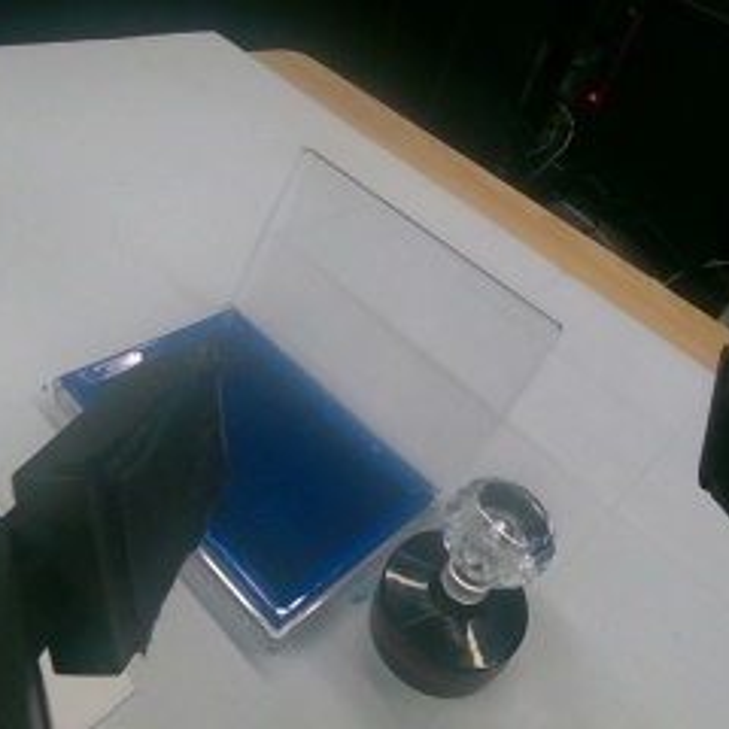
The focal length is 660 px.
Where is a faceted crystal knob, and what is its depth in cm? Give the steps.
Location: (499, 536)
Edge pixels: (444, 542), (554, 542)
Span in the image = 554 − 444 = 110 px
True span ≈ 3.2 cm
Depth = focal length × true span / span in the image = 660 × 3.2 / 110 = 19.2 cm
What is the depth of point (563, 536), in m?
0.285
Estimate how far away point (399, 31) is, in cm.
140.2
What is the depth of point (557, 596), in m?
0.263
